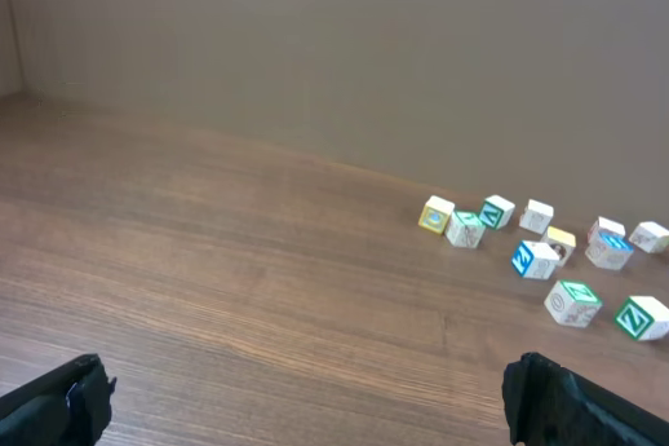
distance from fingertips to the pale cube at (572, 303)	37.6 cm.
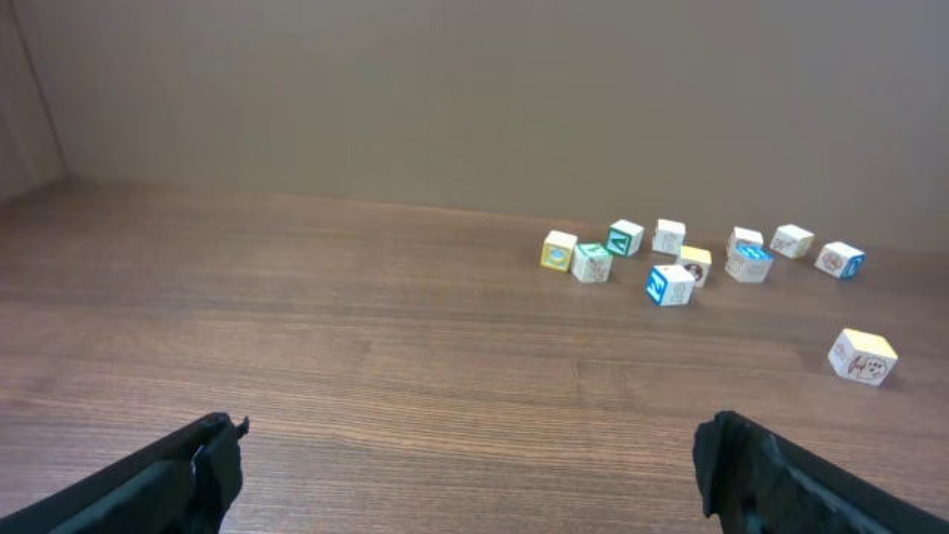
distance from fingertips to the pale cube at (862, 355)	42.8 cm.
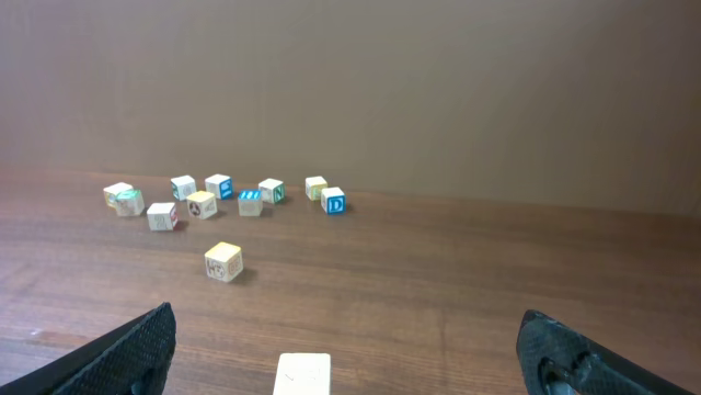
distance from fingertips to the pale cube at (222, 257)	33.0 cm.
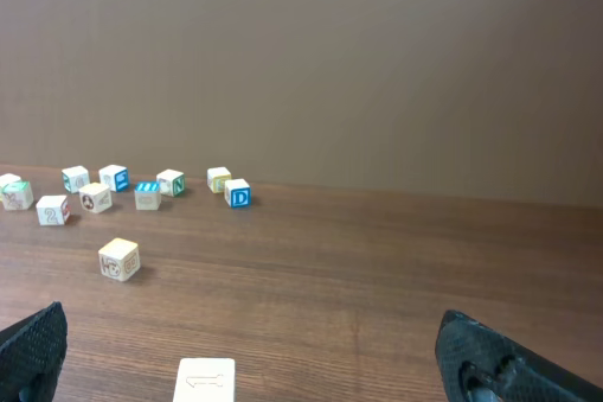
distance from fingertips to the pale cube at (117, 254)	33.1 cm.
